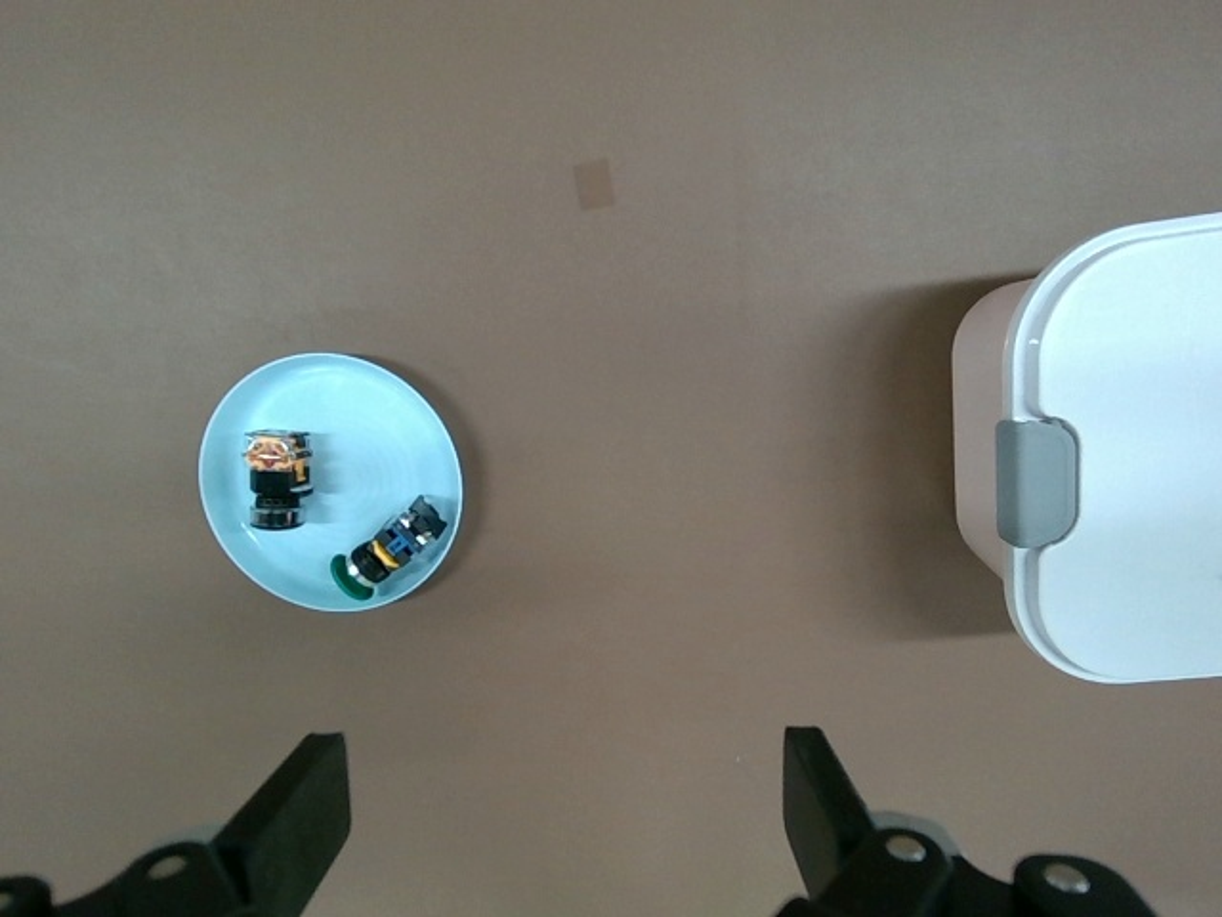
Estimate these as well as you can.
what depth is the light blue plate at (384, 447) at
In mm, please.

523 mm

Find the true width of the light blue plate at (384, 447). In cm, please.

18.3 cm

